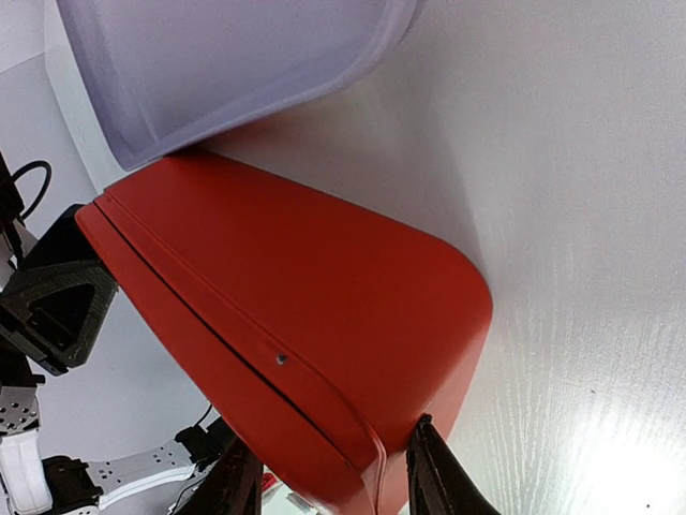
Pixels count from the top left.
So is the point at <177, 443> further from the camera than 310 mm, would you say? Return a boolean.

True

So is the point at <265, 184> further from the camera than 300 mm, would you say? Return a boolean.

False

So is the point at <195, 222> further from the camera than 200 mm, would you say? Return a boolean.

False

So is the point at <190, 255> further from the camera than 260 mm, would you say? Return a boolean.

False

